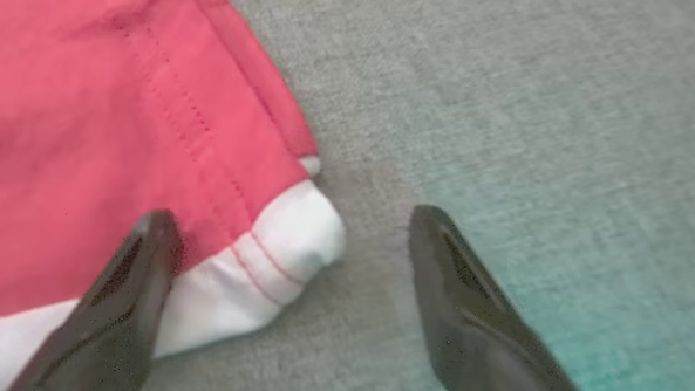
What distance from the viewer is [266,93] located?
0.393 ft

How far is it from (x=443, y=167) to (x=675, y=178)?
4.4 centimetres

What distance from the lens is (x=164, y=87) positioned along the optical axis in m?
0.121

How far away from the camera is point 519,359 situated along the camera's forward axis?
0.250 feet

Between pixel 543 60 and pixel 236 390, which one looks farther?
pixel 543 60

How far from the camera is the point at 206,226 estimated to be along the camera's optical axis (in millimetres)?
105

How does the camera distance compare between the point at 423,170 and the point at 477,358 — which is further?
the point at 423,170

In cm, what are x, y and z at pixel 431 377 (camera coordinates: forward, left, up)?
(9.7, -1.3, -3.0)

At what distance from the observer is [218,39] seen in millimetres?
123

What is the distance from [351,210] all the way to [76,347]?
0.055 meters

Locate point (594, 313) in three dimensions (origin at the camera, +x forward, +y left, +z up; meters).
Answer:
(0.104, -0.042, -0.020)

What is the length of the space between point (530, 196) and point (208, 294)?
63mm

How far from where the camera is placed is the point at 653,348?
100mm

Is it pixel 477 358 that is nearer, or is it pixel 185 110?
pixel 477 358

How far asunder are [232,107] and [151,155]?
0.062 ft

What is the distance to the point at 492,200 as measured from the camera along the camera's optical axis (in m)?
0.114

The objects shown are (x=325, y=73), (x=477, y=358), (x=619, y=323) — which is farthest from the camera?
(x=325, y=73)

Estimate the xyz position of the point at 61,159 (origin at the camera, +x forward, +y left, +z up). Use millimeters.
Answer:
(110, 57, 7)

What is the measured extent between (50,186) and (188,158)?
2.7 cm

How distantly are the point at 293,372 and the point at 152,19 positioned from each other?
86 mm

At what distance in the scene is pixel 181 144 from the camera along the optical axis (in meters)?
0.114

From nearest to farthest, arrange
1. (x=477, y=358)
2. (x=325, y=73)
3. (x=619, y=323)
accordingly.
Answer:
(x=477, y=358) < (x=619, y=323) < (x=325, y=73)

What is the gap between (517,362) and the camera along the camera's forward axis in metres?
0.076
